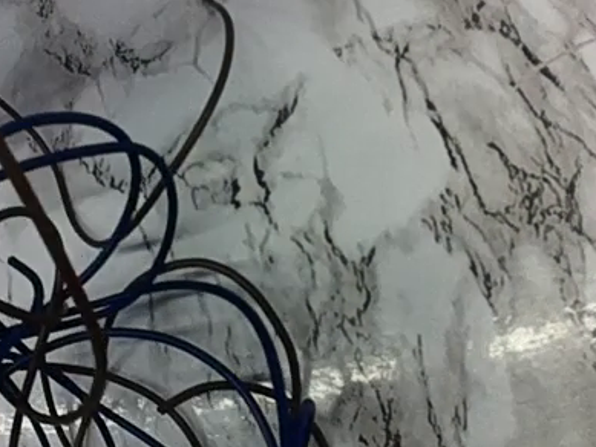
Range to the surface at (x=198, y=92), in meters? Close to 0.127 m.
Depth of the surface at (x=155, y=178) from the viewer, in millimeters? It's about 124 mm away.
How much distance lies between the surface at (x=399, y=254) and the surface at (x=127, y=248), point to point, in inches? Estimated: 2.5 in.
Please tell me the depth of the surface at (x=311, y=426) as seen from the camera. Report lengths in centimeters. The depth is 10.0 cm.
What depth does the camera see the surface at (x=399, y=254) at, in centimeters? I'd estimate 10.5 cm.
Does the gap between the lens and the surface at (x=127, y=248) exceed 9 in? no
